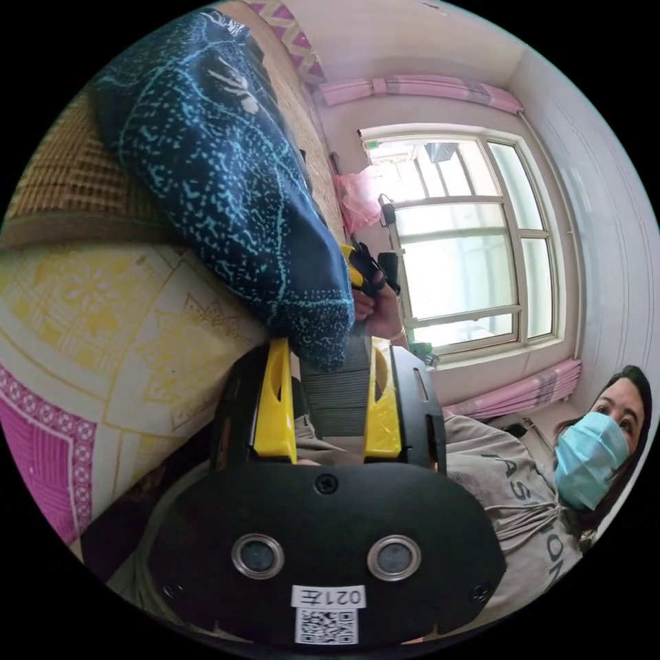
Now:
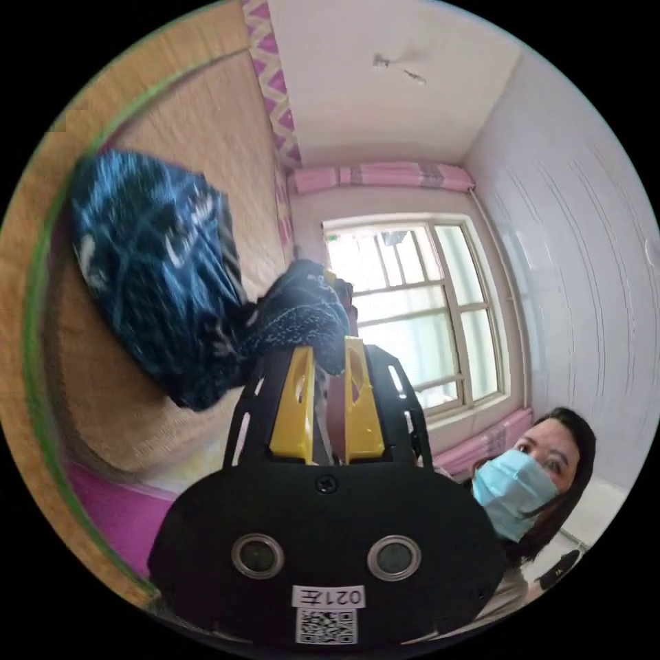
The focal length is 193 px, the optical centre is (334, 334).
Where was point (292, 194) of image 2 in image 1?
[320, 106]
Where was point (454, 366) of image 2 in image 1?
[511, 295]
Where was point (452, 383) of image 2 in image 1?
[505, 315]
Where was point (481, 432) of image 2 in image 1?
[532, 374]
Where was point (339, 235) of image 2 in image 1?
[380, 143]
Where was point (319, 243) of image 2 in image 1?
[358, 150]
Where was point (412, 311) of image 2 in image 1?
[468, 228]
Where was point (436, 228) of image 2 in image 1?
[489, 144]
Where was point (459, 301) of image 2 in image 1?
[518, 224]
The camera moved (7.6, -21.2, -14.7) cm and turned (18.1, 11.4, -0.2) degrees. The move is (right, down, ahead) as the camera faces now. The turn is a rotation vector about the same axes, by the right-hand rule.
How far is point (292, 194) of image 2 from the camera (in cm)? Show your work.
Match in image 1: (320, 106)
Lens distortion: too large to triangulate
Estimated depth: about 171.3 cm
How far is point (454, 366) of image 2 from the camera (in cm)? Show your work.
Match in image 1: (511, 295)
Lens distortion: too large to triangulate
Estimated depth: about 186.6 cm
